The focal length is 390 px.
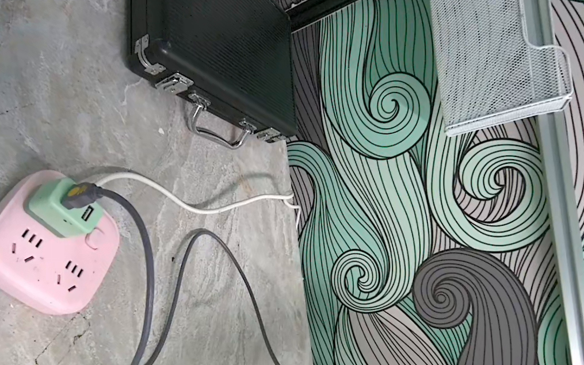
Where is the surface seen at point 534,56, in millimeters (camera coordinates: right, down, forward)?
(319, -153, 566)

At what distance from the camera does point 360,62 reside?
0.766m

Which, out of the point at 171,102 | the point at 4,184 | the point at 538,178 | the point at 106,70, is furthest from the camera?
the point at 538,178

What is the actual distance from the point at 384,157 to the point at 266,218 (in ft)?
0.810

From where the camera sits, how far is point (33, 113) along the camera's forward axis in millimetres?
345

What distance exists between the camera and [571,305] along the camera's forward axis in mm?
564

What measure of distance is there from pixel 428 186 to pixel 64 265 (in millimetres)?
577

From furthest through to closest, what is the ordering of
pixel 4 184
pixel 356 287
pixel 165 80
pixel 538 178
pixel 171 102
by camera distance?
pixel 356 287, pixel 538 178, pixel 171 102, pixel 165 80, pixel 4 184

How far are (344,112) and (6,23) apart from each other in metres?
0.558

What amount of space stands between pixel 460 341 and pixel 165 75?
0.594 metres

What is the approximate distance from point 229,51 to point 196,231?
22.7 cm

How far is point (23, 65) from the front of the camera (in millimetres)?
347

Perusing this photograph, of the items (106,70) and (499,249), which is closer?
(106,70)

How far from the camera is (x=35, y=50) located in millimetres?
359

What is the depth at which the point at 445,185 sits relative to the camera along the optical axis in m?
0.681

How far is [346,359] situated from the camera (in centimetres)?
73.4

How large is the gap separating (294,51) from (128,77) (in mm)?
452

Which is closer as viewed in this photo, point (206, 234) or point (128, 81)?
point (128, 81)

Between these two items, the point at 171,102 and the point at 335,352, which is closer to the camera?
the point at 171,102

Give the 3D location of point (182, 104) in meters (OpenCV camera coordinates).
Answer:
(-0.148, -0.094, 0.518)

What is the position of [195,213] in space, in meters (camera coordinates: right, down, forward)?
(-0.128, 0.040, 0.500)

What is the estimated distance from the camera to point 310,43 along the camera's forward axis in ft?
2.689

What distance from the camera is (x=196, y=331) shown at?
18.03 inches
